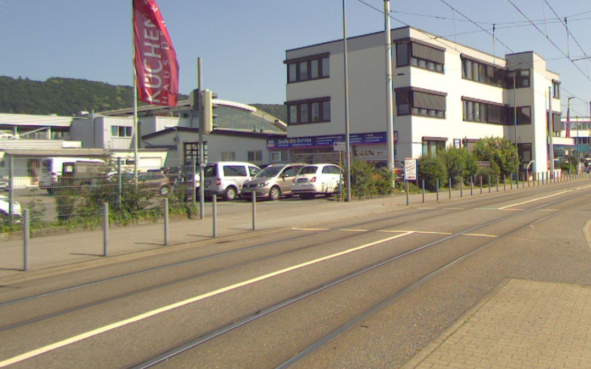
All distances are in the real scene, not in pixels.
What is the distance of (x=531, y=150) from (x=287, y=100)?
23505mm

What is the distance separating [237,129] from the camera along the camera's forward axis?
51.4 meters

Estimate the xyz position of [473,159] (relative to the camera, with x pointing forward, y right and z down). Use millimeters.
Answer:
(35873, 12216, -1597)

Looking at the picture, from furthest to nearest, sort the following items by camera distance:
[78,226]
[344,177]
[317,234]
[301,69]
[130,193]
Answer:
[301,69]
[344,177]
[130,193]
[78,226]
[317,234]

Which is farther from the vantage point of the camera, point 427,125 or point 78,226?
point 427,125

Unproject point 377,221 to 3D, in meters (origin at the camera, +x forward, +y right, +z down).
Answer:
(14.10, 2.16, 0.94)

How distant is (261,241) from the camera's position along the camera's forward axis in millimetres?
11009

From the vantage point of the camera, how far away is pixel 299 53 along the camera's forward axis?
45.3 m

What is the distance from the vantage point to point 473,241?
9932 millimetres

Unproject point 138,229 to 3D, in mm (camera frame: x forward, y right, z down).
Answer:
(12941, -3444, 951)

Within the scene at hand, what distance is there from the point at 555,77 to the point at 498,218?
52032 mm

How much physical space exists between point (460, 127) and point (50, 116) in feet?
192

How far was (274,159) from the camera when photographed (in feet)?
158

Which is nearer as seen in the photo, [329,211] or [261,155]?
[329,211]

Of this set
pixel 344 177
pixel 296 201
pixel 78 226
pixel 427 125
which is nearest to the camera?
pixel 78 226

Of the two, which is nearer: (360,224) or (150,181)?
(360,224)

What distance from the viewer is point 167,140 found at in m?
59.7

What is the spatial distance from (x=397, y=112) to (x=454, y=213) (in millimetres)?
24502

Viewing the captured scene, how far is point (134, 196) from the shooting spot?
14640 millimetres

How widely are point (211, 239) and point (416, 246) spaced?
464 centimetres

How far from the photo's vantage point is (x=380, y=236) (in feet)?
35.8

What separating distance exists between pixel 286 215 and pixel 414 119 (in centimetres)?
2498

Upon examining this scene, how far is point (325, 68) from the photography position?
144 feet
